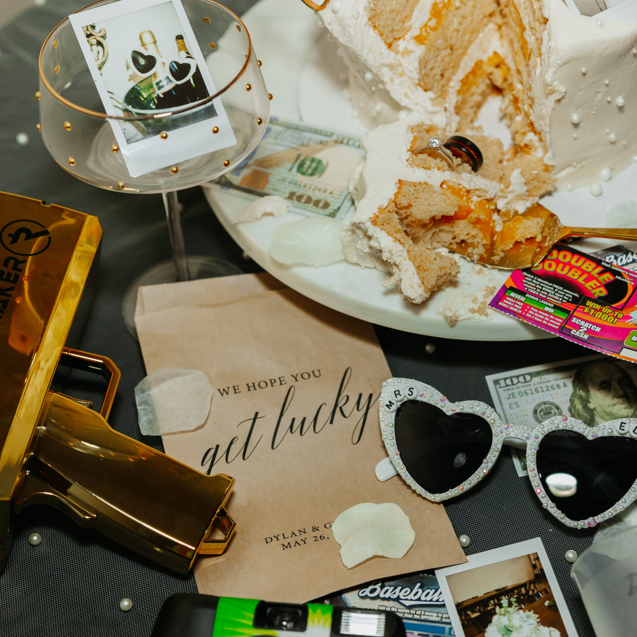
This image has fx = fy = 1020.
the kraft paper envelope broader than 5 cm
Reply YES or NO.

YES

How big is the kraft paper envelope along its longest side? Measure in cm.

17.1 cm

